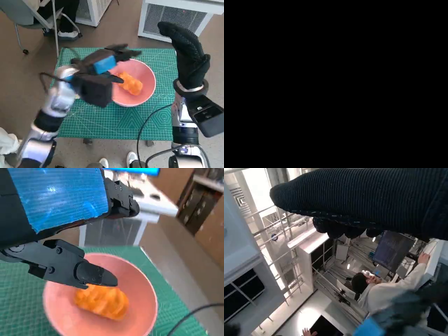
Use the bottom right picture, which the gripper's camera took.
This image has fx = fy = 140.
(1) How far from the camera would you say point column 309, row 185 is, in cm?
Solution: 7.3 centimetres
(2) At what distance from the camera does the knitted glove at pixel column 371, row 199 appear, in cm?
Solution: 6.3 centimetres
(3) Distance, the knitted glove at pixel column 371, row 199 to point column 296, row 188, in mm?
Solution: 41 millimetres
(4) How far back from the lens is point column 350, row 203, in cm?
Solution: 6.7 centimetres
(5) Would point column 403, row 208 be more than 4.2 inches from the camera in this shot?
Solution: no
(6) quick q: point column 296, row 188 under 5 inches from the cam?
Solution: yes
